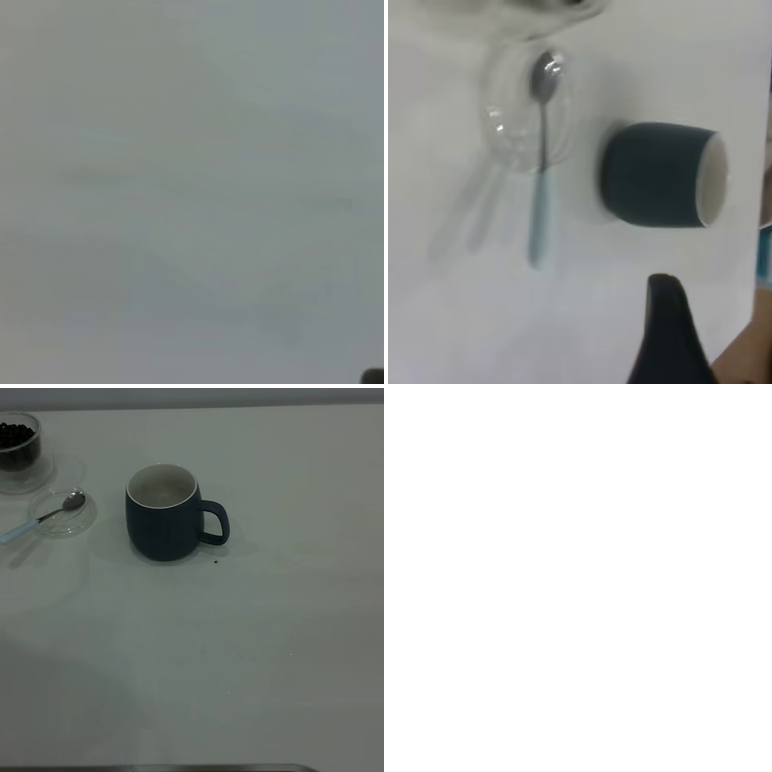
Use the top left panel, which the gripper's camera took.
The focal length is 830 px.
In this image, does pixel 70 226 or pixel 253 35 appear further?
pixel 253 35

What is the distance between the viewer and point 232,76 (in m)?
0.593

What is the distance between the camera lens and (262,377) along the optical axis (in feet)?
1.567

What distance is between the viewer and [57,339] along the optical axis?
1.604ft

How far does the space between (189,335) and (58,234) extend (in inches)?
4.14

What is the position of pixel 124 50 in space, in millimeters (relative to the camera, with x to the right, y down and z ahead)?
(-48, -102, 603)

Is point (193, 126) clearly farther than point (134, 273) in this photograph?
Yes

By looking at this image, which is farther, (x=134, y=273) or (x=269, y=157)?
(x=269, y=157)

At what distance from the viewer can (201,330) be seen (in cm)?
49.2

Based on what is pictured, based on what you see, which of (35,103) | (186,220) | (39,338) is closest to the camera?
(39,338)

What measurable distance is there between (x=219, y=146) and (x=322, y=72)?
0.326ft

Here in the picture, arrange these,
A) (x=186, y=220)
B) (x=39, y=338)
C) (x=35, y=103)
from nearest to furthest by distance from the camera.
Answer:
(x=39, y=338)
(x=186, y=220)
(x=35, y=103)

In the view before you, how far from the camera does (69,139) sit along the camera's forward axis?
56.2cm

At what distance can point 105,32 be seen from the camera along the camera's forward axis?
61.2 cm

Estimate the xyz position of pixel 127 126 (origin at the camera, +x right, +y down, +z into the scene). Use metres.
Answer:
(-0.044, -0.045, 0.569)

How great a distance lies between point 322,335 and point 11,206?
0.209 m

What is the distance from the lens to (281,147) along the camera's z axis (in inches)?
22.11

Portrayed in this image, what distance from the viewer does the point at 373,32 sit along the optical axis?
61.7 centimetres

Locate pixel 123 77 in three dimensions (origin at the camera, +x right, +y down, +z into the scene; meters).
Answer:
(-0.048, -0.080, 0.590)

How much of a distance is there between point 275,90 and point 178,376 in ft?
0.717

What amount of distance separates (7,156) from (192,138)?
0.398 ft

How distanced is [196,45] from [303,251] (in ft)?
0.589

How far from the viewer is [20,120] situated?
0.570 meters
